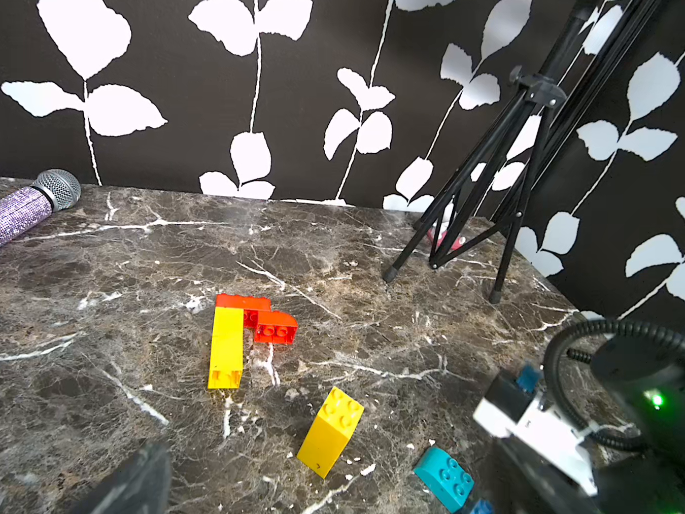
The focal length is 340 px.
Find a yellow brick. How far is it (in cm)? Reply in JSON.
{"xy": [340, 413], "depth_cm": 28.5}
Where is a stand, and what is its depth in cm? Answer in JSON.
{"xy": [540, 94], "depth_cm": 43.8}
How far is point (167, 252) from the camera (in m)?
0.472
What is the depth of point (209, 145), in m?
0.586
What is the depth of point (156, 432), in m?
0.307
